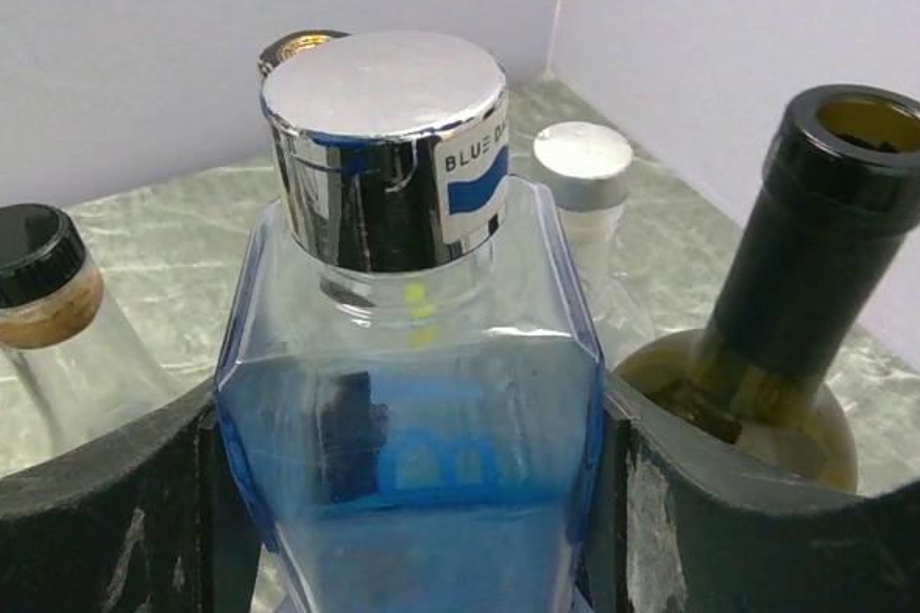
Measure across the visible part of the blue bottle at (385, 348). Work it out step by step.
Actual span ≈ 5.9 cm
Endpoints: (223, 348), (597, 348)
Span in pixels = 597 − 223 = 374 px
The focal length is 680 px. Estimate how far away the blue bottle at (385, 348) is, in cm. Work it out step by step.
Depth = focal length × actual span / span in pixels = 680 × 5.9 / 374 = 10.7 cm
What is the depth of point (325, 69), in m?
0.10
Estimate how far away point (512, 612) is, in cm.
12.8
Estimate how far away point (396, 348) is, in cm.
10.1
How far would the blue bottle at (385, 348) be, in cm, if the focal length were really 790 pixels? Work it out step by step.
Depth = focal length × actual span / span in pixels = 790 × 5.9 / 374 = 12.5 cm
